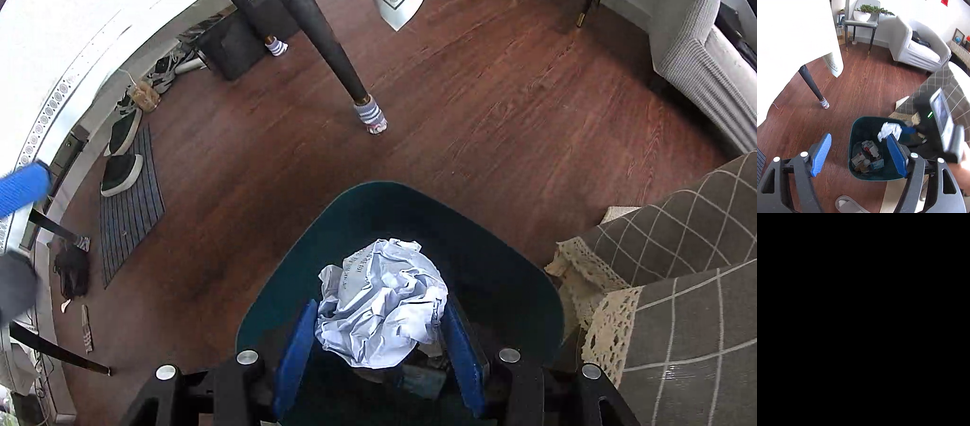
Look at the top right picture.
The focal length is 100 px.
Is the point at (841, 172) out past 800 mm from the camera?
no

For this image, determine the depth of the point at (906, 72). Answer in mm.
roughly 1099 mm

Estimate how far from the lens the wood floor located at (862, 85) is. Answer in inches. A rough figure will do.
roughly 34 in

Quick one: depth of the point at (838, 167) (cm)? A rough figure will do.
roughly 48 cm

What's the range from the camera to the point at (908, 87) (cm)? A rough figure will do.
roughly 94 cm

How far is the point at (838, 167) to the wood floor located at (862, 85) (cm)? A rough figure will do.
roughly 66 cm

